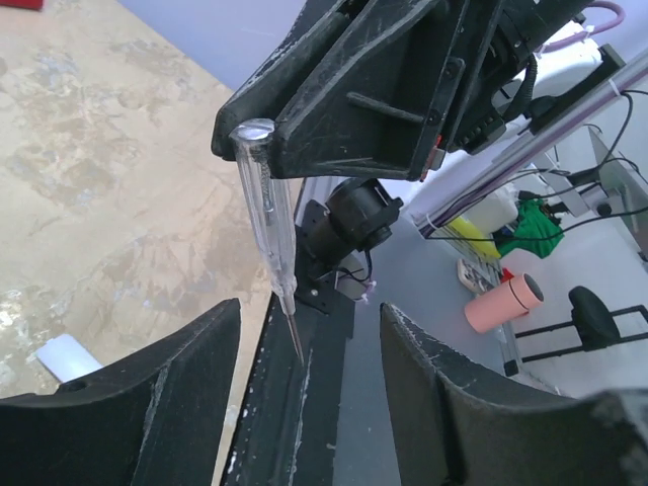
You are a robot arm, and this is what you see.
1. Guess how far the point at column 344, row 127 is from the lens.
About 12.5cm.
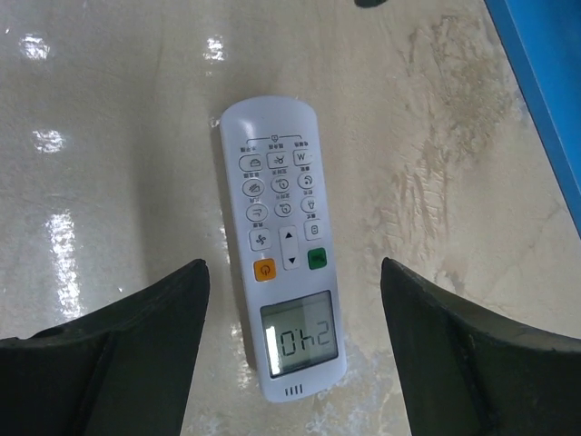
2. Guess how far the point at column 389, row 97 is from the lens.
About 20.4cm.
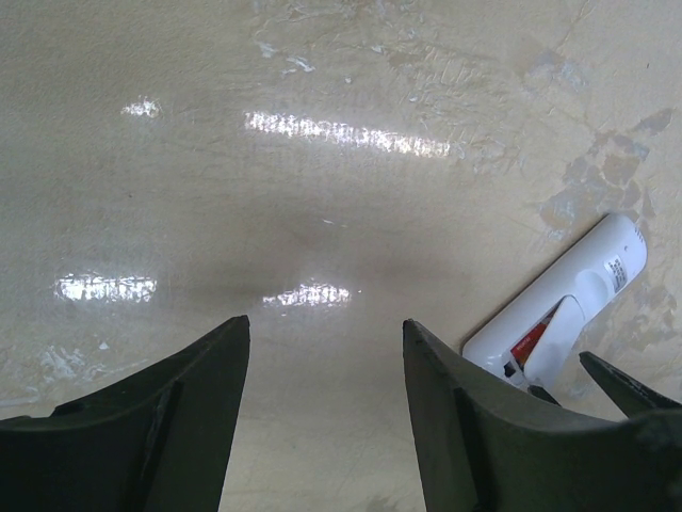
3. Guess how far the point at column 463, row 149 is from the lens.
About 22.6cm.
